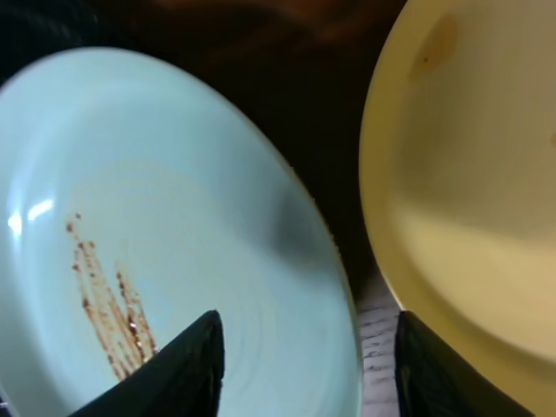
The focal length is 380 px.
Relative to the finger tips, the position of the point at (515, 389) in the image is lower.
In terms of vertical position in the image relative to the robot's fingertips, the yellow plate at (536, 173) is further up.
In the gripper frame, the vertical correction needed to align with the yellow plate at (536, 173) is 2.7 cm up.
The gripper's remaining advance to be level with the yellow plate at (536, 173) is 5.5 cm.
